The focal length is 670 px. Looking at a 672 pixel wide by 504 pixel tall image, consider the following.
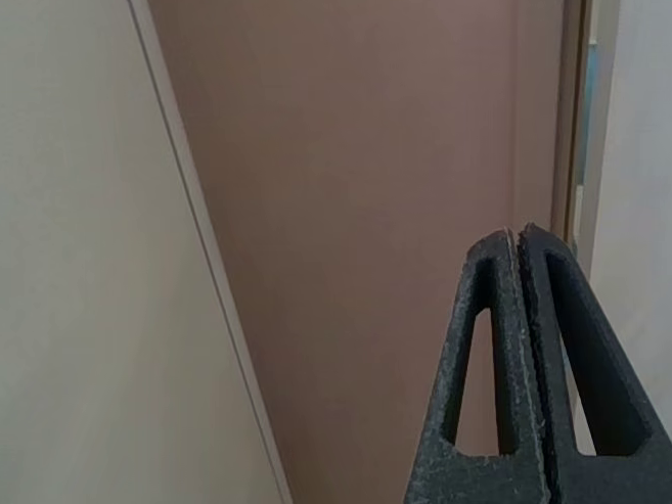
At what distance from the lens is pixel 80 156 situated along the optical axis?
1.156 ft

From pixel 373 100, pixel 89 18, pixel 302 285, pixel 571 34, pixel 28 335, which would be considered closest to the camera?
pixel 28 335

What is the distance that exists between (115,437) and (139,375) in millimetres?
41

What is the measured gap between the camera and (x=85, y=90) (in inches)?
14.23

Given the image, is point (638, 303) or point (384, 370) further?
point (384, 370)

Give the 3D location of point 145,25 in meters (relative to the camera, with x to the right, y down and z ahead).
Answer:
(-0.112, -0.137, 0.436)

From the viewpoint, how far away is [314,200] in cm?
60.7

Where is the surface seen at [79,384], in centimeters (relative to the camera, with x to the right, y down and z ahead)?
(-11.8, 6.3, 33.5)

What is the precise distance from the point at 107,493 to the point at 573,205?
37.7 centimetres

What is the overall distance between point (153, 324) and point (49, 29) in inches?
6.56

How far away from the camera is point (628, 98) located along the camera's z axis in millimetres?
455

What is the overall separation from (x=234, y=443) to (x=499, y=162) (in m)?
0.316

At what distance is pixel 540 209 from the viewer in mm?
564

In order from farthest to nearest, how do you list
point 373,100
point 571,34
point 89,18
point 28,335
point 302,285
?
point 302,285 → point 373,100 → point 571,34 → point 89,18 → point 28,335

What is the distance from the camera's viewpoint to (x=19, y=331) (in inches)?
11.72

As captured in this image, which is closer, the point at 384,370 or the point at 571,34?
the point at 571,34

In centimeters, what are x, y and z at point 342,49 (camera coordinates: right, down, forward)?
(0.6, -15.7, 53.2)

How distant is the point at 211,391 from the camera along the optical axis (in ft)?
1.627

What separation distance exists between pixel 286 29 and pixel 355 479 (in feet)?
1.739

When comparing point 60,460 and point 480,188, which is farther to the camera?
point 480,188

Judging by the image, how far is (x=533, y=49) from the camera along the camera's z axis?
49.5 centimetres

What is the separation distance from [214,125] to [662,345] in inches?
17.42

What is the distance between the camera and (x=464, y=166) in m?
0.572
